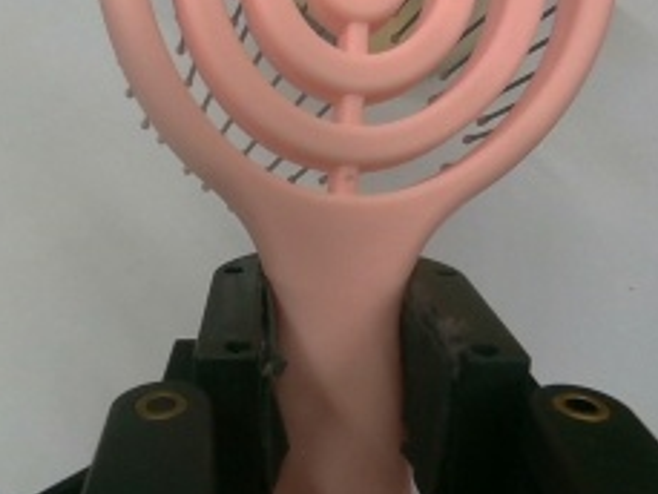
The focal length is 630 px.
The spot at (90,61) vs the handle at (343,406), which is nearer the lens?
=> the handle at (343,406)
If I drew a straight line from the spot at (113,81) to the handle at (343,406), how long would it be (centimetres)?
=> 17.7 centimetres
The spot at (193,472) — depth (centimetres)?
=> 5.9 centimetres
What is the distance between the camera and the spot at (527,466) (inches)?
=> 2.8 inches
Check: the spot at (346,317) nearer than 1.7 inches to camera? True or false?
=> false
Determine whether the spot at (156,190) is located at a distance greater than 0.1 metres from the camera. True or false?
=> true
